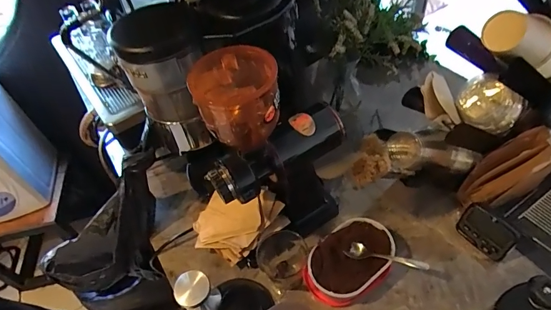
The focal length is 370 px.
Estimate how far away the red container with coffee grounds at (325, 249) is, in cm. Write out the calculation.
Edge pixels: (310, 292), (388, 229)
Physical span parallel to the image plane ≈ 16.2 cm
Span in pixels = √((388 - 310)² + (292 - 229)²) = 100 px
Distance from the camera = focal length × physical span / span in pixels = 370 × 16.2 / 100 = 59.9 cm
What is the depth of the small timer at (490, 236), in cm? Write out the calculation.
Edge pixels: (463, 211), (510, 249)
Physical span parallel to the image plane ≈ 9.8 cm
Span in pixels = √((510 - 463)² + (249 - 211)²) = 60 px
Distance from the camera = focal length × physical span / span in pixels = 370 × 9.8 / 60 = 60.4 cm
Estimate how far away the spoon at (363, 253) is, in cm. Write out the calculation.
Edge pixels: (343, 251), (429, 265)
Physical span parallel to the image plane ≈ 13.8 cm
Span in pixels = √((429 - 343)² + (265 - 251)²) = 87 px
Distance from the camera = focal length × physical span / span in pixels = 370 × 13.8 / 87 = 58.7 cm
